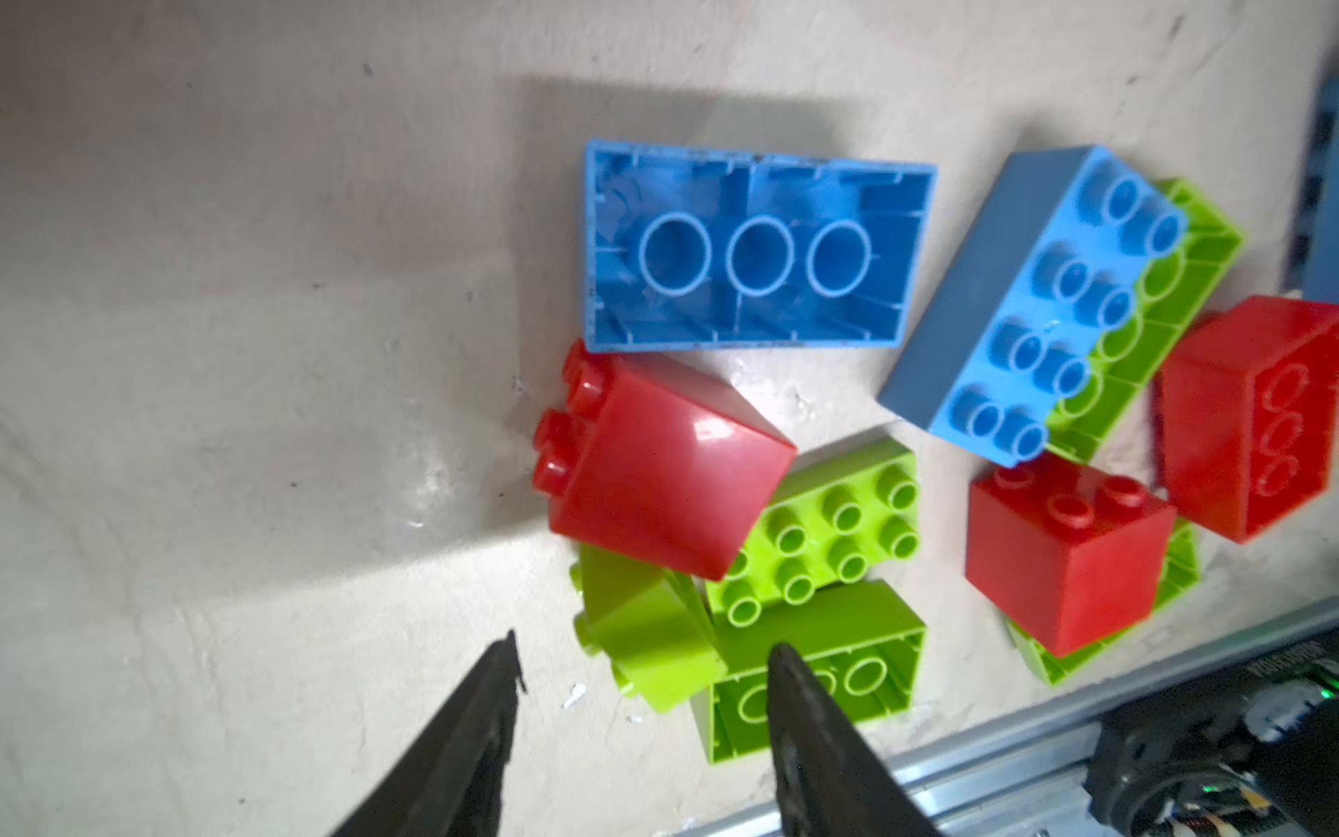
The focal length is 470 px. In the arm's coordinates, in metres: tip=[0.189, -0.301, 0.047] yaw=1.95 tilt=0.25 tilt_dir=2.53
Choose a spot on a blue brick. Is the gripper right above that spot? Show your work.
Blue brick: pixel (755, 219)
Where the gripper would land: (637, 669)
Error right in the image ≈ 0.024 m
Error up in the image ≈ 0.081 m
Image right, in the arm's axes = (cos(yaw), sin(yaw)) = (cos(1.95), sin(1.95)) = (-0.370, 0.929)
Image up, in the arm's axes = (-sin(yaw), cos(yaw)) = (-0.929, -0.370)
Move = error right × image right + error up × image up = 0.024 × (-0.370, 0.929) + 0.081 × (-0.929, -0.370) = (-0.084, -0.008) m
New position = tip + move = (0.189, -0.301) + (-0.084, -0.008) = (0.105, -0.309) m
Length of the move = √((-0.084)² + (-0.008)²) = 0.084 m
Lined up (within 0.02 m)? 0.084 ≥ 0.02, so no
